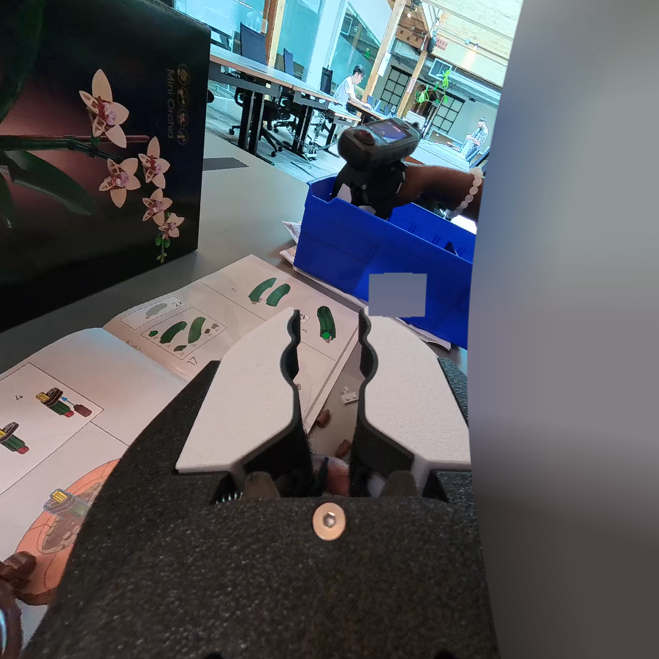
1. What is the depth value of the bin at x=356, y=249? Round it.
Approximately 32 cm
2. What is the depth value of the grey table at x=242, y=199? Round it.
Approximately 48 cm
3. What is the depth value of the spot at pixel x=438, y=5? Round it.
Approximately 448 cm
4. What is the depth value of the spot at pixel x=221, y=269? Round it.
Approximately 32 cm
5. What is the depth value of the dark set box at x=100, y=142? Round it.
Approximately 18 cm
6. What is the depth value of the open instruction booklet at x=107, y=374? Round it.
Approximately 18 cm
